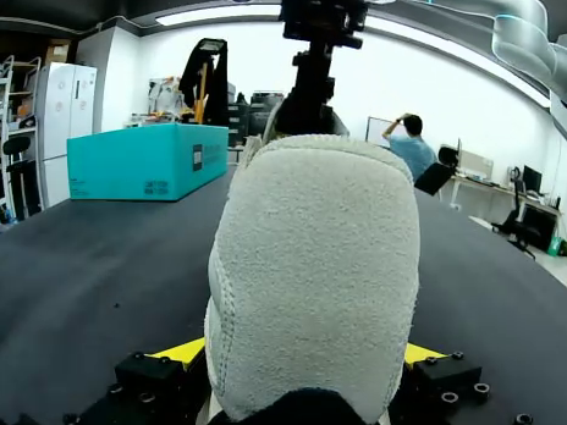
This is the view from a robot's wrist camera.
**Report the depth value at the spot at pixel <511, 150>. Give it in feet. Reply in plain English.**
The spot at pixel <511, 150> sits 9.2 feet from the camera.

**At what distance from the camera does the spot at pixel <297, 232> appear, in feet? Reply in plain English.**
The spot at pixel <297, 232> sits 0.2 feet from the camera.

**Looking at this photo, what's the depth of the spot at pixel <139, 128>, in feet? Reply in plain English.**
Looking through the camera, the spot at pixel <139, 128> is about 1.3 feet away.

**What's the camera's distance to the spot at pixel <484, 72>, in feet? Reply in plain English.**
The camera is separated from the spot at pixel <484, 72> by 8.2 feet.

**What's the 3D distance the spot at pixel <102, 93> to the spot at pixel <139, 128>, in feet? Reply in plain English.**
The distance from the spot at pixel <102, 93> to the spot at pixel <139, 128> is 10.6 feet.

